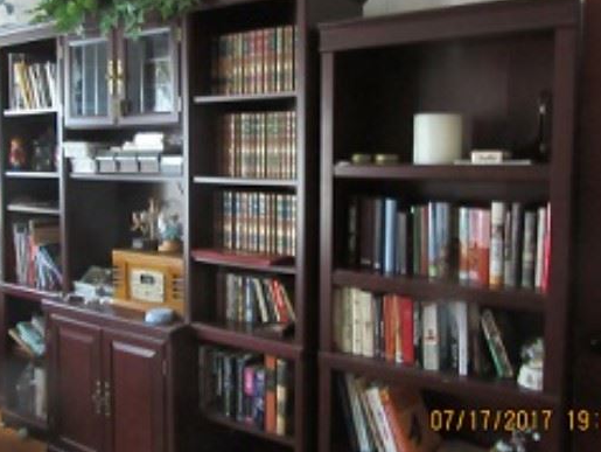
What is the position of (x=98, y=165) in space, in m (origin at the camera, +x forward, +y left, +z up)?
(2.30, 0.83, 0.25)

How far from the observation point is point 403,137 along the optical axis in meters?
1.99

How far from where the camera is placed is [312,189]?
1.83m

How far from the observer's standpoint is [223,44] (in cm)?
203

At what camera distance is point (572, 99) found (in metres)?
1.43

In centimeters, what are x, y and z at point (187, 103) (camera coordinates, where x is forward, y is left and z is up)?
(199, 40, 44)

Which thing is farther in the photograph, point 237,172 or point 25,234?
point 25,234

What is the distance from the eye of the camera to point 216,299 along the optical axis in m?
2.17

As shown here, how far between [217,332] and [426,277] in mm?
770

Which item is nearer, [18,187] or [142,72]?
[142,72]

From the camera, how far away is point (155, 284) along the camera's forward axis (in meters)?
2.24

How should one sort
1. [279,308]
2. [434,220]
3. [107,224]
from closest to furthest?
[434,220] → [279,308] → [107,224]

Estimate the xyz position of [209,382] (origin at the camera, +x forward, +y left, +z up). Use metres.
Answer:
(2.14, 0.34, -0.58)

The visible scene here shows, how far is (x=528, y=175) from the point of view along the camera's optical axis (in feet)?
4.91

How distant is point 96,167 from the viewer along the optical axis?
231 cm

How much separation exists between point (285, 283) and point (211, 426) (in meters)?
0.68

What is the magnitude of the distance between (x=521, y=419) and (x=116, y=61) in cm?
190

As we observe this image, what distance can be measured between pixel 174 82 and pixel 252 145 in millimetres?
372

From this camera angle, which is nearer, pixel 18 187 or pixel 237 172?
pixel 237 172

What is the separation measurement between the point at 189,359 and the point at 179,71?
3.44 ft

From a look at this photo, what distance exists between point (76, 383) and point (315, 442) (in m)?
1.05

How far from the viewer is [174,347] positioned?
2051 mm

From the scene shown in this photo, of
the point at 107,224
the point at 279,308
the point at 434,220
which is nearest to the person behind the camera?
the point at 434,220
